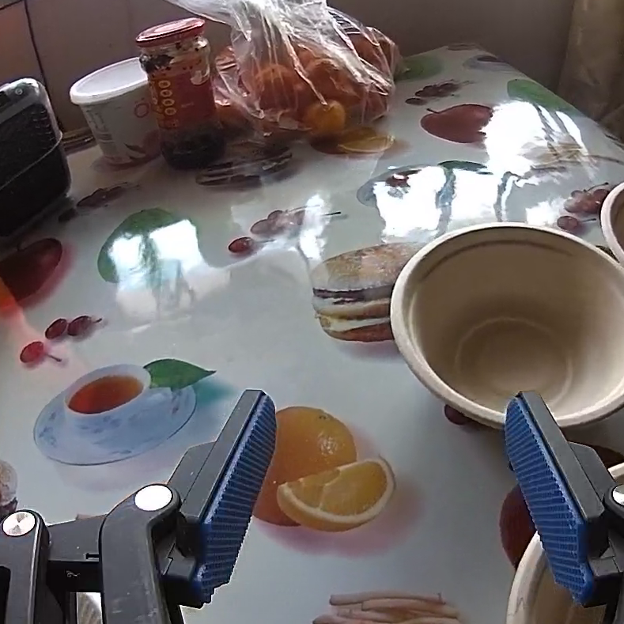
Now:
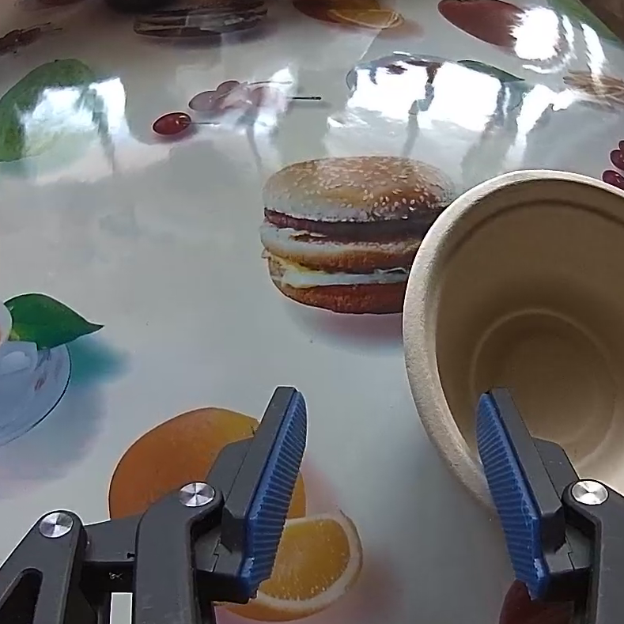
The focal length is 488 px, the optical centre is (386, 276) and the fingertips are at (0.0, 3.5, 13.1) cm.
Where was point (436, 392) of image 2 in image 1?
[430, 375]
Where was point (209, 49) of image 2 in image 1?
[254, 189]
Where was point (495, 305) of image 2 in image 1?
[464, 320]
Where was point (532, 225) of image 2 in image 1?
[475, 262]
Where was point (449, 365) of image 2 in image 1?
[437, 360]
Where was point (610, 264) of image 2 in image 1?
[544, 276]
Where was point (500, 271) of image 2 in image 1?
[460, 297]
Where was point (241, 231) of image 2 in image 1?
[300, 304]
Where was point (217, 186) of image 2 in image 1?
[279, 279]
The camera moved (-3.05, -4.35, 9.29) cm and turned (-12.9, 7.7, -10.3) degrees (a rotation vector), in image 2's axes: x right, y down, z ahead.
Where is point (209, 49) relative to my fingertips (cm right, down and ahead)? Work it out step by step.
In image 1: (254, 189)
Lens distortion: too large to triangulate
Depth by eye ≈ 25.4 cm
Right of the camera ≈ -10.5 cm
Down from the camera ≈ -13.6 cm
Offset = (right, down, depth) - fingertips = (-10.5, -13.6, 25.4) - (0.0, 3.5, 13.1) = (-10.5, -17.1, 12.3) cm
If I closed now, would that point be between the fingertips? no
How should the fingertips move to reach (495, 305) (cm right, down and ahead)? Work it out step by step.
In image 1: (464, 320)
Lens distortion: small
With the camera's turn undone = (464, 320) rotated by (12.9, -7.7, 10.3) degrees = (399, 217)
Disparity in x = 399 - 495 = -96 px
Pixels from centre = 399 - 386 = 13 px
Depth = (focal length × move right - pixels from centre × move ahead) / disparity = (488 × (-3.05) - 13 × 9.29) / (-96) = (-1488.4 - 120.77) / (-96) = -1609.17 / (-96) = 16.8 cm
Right of the camera = (x - centre x) × depth / focal length = (495 - 386) × 16.8 / 488 = 3.8 cm
Down from the camera = (y - centre y) × depth / focal length = (305 - 276) × 16.8 / 488 = 1.0 cm
Offset = (right, down, depth) - fingertips = (3.8, 1.0, 16.8) - (0.0, 3.5, 13.1) = (3.8, -2.5, 3.7) cm
If I closed now, would that point be between the fingertips? no
